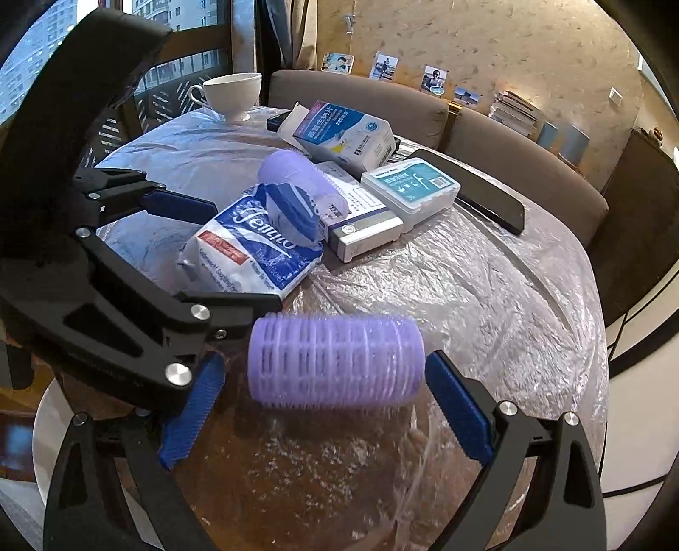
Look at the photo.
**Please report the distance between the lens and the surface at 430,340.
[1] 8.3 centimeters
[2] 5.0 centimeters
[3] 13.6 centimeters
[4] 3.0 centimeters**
3

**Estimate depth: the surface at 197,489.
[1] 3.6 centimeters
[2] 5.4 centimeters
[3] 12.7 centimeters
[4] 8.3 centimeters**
4

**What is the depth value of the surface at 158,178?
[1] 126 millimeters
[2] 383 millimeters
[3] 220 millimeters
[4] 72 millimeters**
3

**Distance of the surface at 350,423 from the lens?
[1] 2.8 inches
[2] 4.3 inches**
2

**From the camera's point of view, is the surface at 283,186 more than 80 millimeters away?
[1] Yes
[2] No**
1

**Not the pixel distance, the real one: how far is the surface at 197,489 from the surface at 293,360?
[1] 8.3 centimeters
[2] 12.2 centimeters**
1

